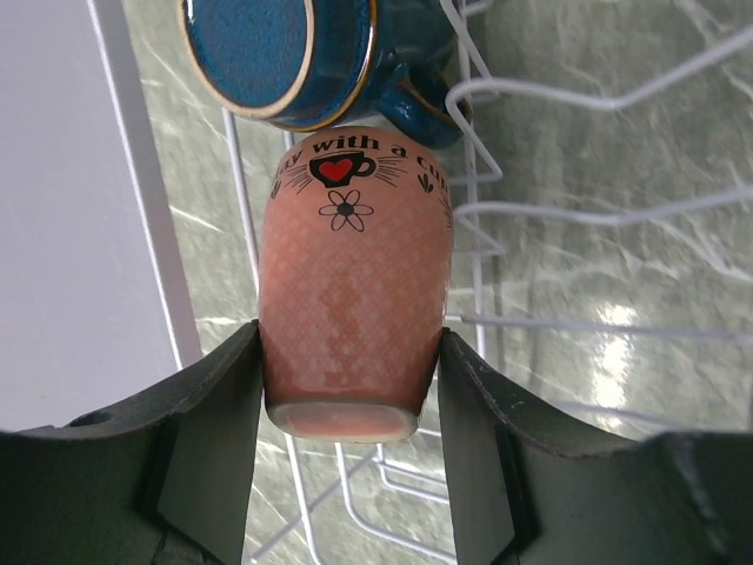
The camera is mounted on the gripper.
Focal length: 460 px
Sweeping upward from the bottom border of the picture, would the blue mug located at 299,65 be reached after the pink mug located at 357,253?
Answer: yes
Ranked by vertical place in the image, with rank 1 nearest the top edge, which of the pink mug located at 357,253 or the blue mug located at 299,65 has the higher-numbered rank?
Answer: the pink mug
